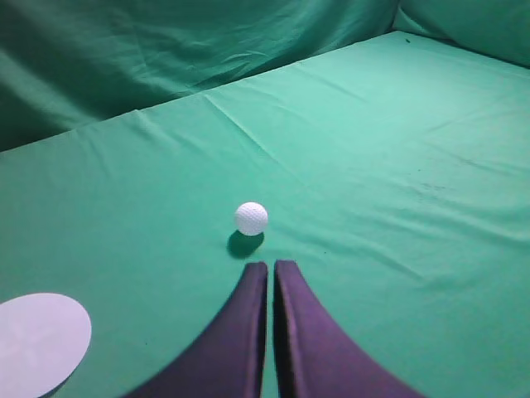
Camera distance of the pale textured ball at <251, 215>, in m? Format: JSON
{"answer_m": 0.464}
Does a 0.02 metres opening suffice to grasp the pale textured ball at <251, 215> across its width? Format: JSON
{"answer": false}
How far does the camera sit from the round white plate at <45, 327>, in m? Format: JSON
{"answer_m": 0.402}
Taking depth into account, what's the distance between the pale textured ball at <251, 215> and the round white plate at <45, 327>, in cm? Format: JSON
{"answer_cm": 23.3}
